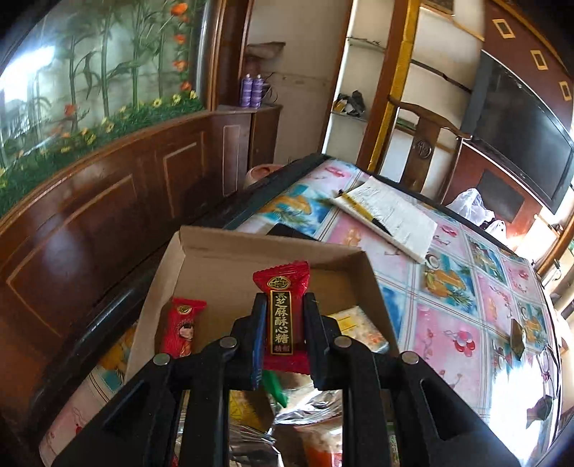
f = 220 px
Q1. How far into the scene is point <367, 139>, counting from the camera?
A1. 121.2 cm

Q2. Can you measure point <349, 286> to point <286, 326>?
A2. 15.5 cm

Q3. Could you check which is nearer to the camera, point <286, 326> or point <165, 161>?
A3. point <286, 326>

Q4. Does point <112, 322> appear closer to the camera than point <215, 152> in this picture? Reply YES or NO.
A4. YES

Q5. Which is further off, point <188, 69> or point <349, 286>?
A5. point <188, 69>

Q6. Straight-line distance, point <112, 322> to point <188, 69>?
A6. 117.9 cm

